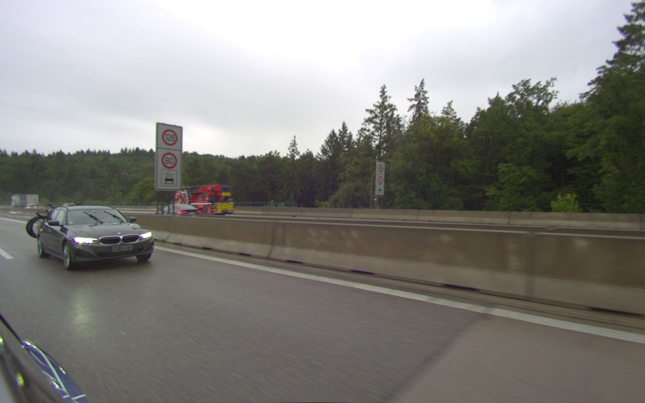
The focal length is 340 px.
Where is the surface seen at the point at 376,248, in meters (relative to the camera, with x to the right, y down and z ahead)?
(1.22, 0.97, 6.95)

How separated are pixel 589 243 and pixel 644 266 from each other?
1.99 ft

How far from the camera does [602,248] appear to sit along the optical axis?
4.65 metres

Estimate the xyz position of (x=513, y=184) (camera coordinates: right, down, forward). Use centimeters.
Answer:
(2801, -221, 4788)

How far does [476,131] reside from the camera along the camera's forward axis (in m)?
52.4

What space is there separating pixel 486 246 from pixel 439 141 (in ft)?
179

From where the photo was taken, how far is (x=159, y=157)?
48.5ft

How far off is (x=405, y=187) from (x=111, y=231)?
4576 centimetres

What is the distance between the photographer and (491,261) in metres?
5.53

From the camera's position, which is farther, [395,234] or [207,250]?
[207,250]

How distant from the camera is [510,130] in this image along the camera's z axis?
4846cm

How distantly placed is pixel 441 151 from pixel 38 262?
190ft

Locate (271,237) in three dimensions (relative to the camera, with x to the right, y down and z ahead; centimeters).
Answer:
(-125, 100, 917)

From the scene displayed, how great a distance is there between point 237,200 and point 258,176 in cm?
3921

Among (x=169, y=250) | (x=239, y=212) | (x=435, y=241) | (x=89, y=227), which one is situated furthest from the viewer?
(x=239, y=212)

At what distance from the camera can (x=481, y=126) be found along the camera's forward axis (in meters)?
51.2

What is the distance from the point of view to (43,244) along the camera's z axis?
911 cm

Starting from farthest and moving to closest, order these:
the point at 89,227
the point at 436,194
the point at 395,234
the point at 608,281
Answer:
1. the point at 436,194
2. the point at 89,227
3. the point at 395,234
4. the point at 608,281

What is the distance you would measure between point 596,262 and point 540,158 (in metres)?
52.1

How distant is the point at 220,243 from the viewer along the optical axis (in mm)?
10595

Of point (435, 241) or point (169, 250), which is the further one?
point (169, 250)

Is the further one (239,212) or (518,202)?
(518,202)

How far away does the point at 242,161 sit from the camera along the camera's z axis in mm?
74118
